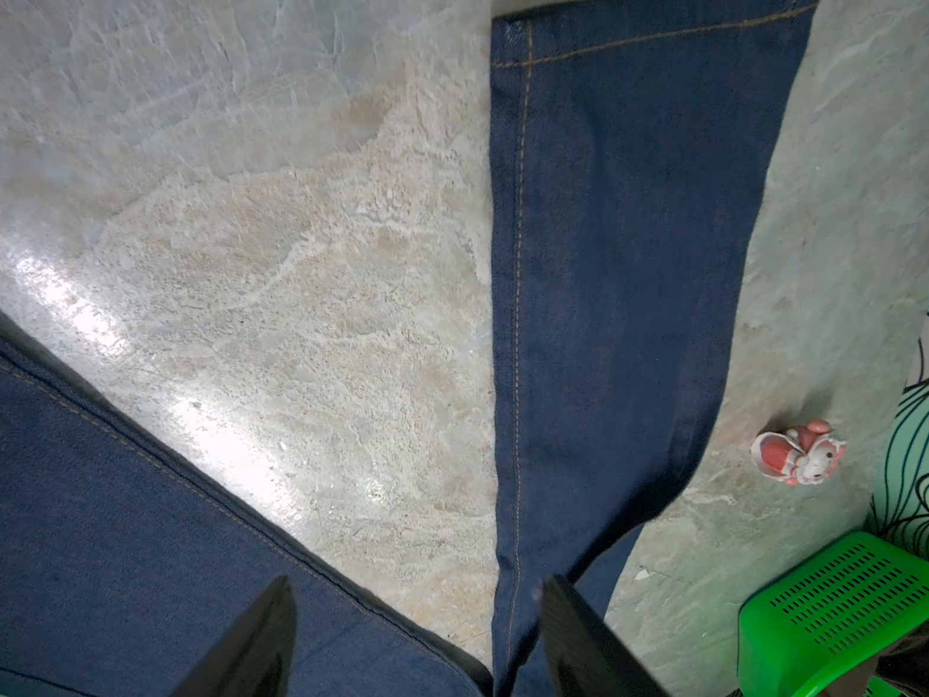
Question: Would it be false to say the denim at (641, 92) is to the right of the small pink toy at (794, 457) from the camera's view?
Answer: yes

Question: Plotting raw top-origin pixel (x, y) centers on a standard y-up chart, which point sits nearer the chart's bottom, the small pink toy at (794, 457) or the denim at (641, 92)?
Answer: the denim

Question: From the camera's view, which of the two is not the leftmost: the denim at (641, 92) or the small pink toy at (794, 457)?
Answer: the small pink toy

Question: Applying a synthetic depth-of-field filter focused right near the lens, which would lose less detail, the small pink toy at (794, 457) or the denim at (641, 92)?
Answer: the denim

